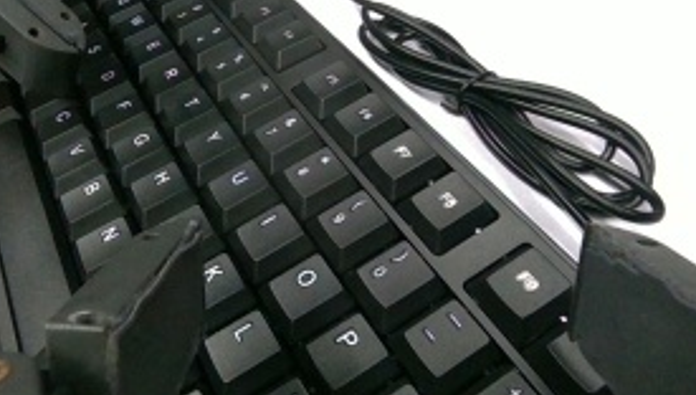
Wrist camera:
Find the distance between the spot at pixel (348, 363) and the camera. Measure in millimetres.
116

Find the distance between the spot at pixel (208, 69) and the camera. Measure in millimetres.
182

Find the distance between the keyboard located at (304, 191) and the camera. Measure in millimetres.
145

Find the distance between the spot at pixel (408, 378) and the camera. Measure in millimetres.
116

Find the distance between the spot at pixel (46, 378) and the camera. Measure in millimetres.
63

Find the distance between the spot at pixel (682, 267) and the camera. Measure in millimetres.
75

